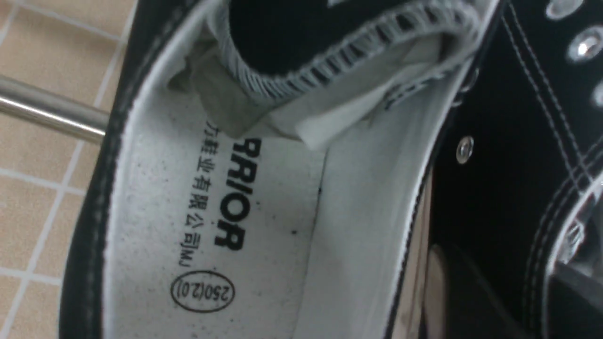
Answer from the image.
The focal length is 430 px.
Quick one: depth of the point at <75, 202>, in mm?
193 mm

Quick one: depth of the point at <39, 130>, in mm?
196 mm

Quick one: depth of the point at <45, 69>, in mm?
203 mm

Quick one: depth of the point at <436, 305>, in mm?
87 mm

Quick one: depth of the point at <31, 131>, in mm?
194 mm

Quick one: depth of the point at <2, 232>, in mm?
181 mm

